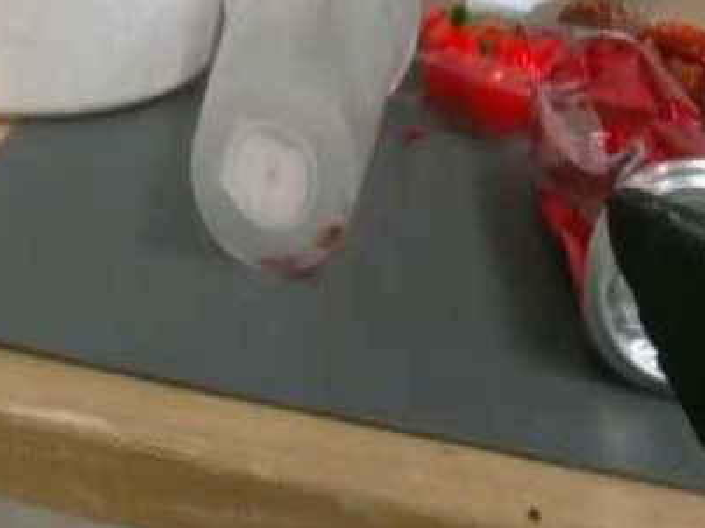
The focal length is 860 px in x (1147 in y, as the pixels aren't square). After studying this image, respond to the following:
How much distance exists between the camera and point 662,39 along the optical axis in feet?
1.705

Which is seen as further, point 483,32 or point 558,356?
point 483,32

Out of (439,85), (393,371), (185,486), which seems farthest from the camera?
(439,85)

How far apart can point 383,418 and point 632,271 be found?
0.437 feet

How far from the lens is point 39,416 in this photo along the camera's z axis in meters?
0.224

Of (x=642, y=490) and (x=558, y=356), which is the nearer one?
(x=642, y=490)

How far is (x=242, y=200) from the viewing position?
0.287 metres

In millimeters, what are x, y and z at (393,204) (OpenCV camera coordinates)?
(15, -19, 361)

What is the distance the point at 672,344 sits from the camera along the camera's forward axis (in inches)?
4.52

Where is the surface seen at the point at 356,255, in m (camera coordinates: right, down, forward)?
(0.000, -0.003, 0.321)

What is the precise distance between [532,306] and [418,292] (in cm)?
3.8

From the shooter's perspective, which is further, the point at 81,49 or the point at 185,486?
the point at 81,49

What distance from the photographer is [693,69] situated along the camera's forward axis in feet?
1.558

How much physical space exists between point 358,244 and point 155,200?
80mm

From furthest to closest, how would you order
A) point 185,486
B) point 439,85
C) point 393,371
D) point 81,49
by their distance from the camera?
point 439,85 > point 81,49 > point 393,371 > point 185,486

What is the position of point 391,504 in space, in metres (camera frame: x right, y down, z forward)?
(0.009, 0.045, 0.225)

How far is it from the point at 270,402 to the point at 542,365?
8.8cm

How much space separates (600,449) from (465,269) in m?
0.084

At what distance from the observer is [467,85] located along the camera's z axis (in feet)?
1.404

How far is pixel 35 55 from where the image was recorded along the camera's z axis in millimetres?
359

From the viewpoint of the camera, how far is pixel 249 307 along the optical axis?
0.925 feet

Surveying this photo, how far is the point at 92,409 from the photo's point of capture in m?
0.229

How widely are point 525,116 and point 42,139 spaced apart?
0.223 m
